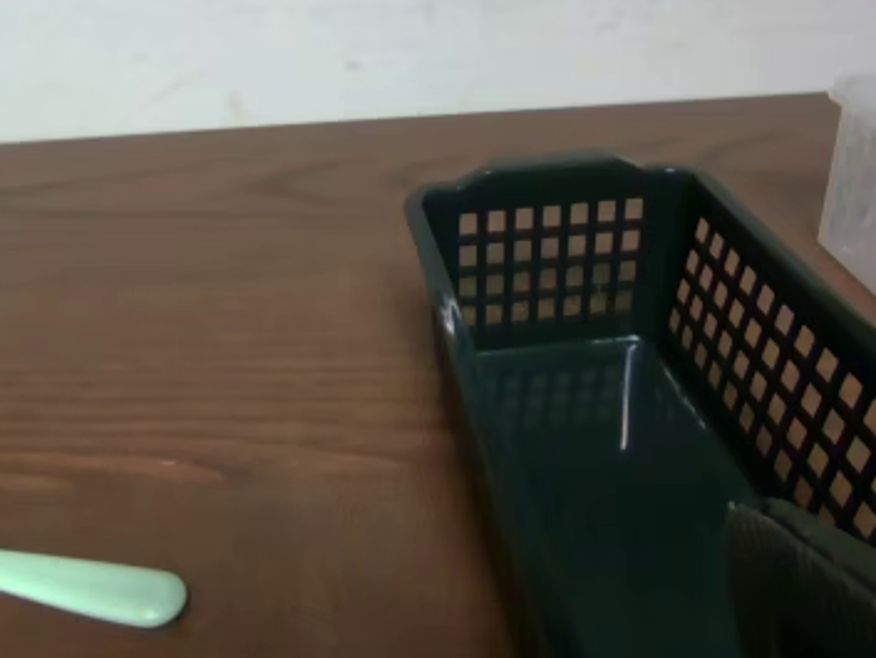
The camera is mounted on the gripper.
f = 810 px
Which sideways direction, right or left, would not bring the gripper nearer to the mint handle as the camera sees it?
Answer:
right
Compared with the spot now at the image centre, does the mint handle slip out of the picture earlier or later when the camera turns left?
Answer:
later
